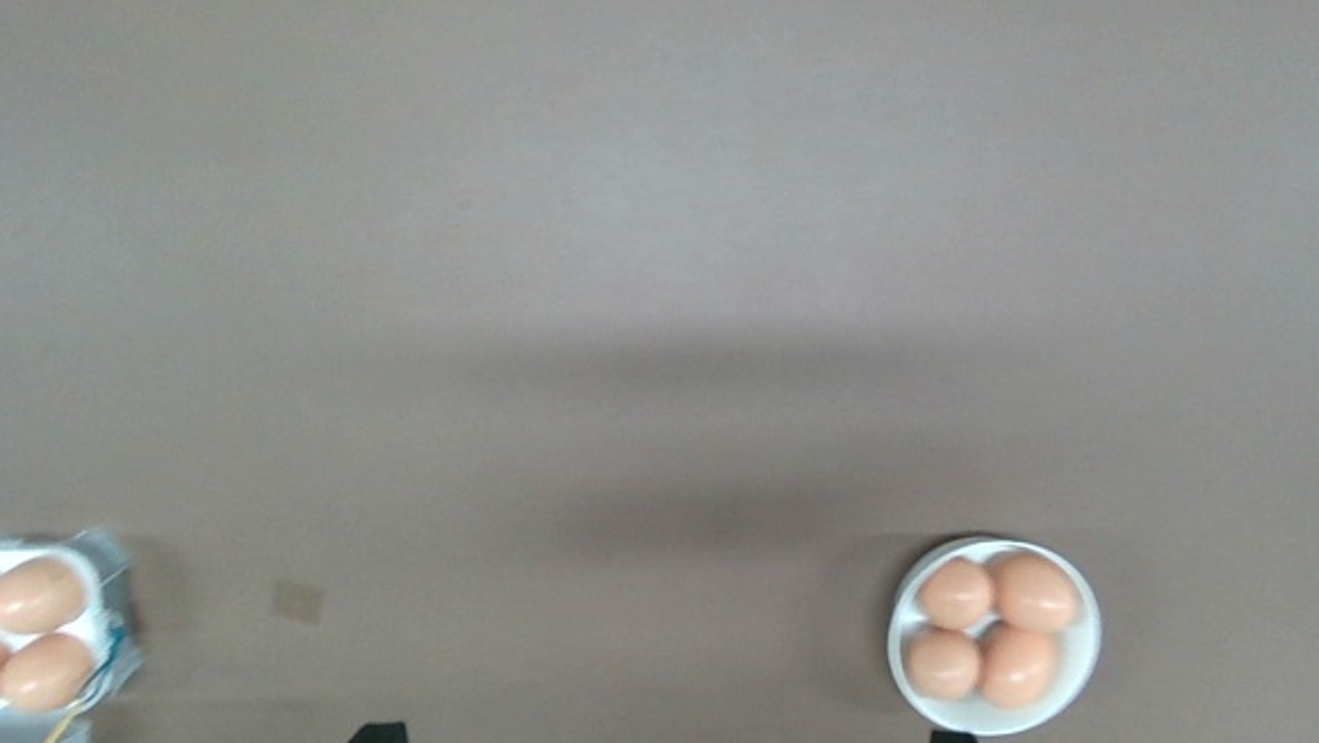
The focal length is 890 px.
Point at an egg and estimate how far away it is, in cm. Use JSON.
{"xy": [42, 593], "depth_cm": 46.8}
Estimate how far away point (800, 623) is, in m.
0.547
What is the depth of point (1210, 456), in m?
0.538
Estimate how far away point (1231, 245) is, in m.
0.516
